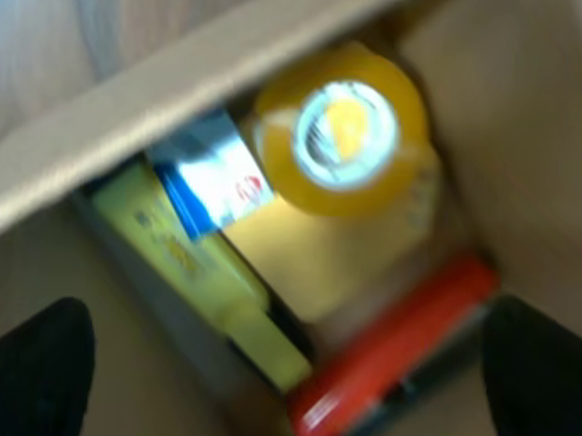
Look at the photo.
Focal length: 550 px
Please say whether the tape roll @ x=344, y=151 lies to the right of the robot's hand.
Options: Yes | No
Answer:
Yes
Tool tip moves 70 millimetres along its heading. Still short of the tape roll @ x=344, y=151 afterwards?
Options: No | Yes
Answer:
Yes
